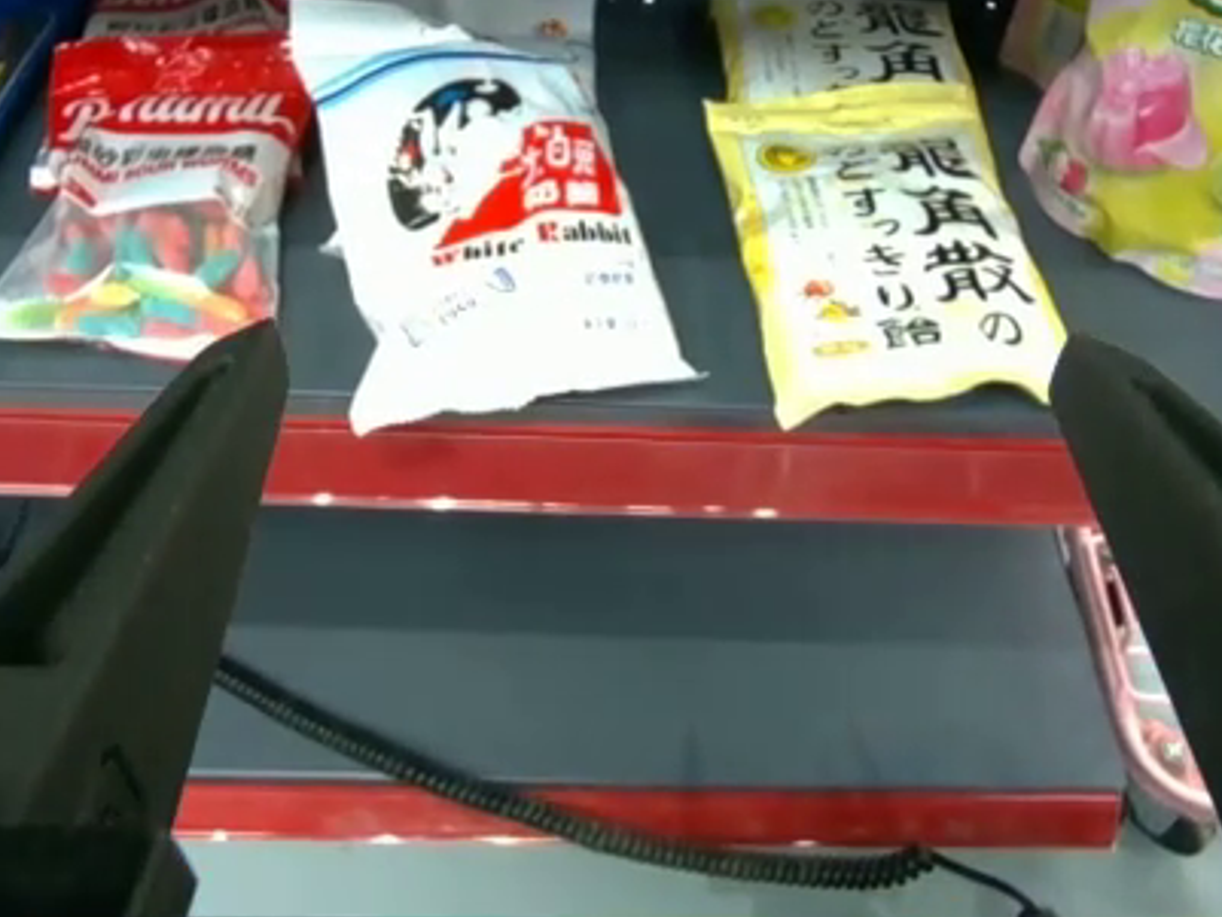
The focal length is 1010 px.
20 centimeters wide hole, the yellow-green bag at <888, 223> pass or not Yes.
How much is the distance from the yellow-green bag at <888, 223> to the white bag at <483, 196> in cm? 14.7 centimeters.
